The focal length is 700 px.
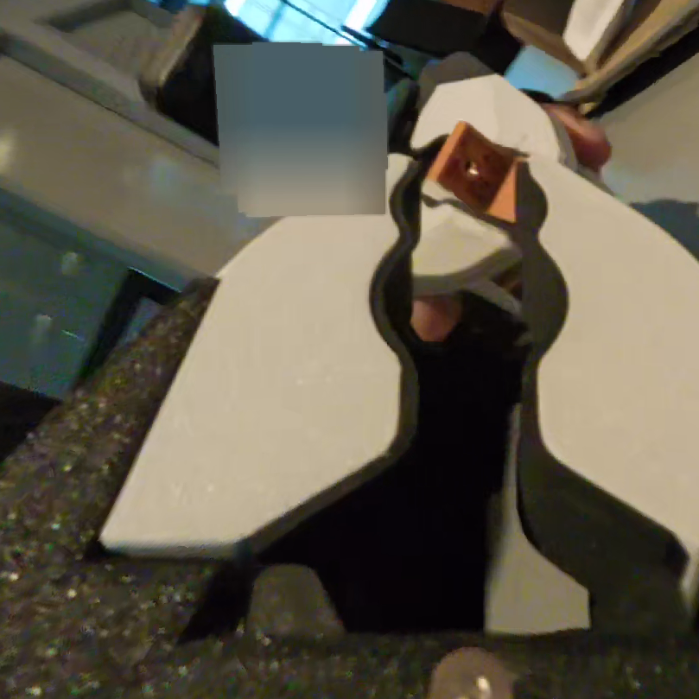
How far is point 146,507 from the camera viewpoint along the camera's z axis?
0.074m

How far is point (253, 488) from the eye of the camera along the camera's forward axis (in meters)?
0.074

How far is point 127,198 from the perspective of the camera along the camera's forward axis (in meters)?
2.992

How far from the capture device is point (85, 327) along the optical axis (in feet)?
9.568

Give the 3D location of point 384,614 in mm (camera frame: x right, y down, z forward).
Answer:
(19, 104, 319)

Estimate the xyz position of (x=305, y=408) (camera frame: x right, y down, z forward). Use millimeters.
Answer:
(-4, 5, 81)

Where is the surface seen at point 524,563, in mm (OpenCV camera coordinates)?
(69, 76, 275)

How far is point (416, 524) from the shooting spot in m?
0.329

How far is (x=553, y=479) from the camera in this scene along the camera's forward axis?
0.072m

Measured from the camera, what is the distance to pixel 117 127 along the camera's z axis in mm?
3308

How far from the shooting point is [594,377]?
0.079 metres

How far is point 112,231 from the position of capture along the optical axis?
2.699m
